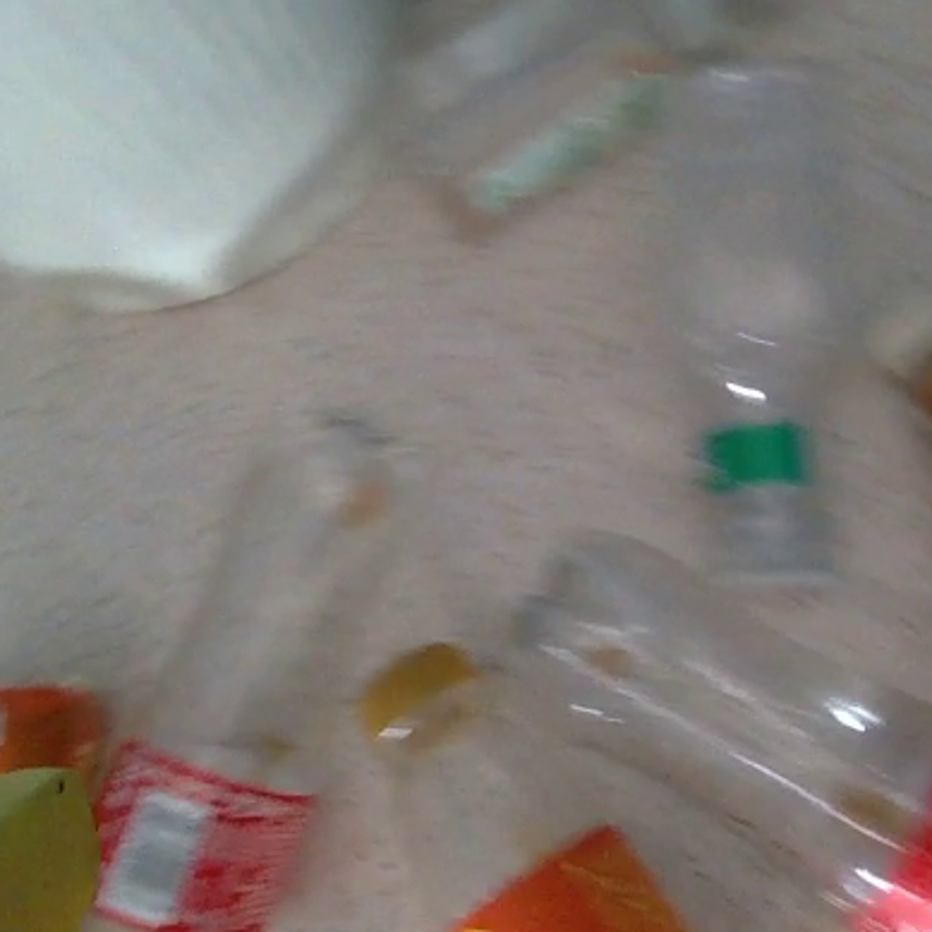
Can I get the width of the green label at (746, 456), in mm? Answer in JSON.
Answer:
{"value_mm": 18}
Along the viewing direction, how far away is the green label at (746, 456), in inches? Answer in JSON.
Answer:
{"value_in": 10.9}
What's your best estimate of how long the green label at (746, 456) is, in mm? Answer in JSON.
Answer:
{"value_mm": 28}
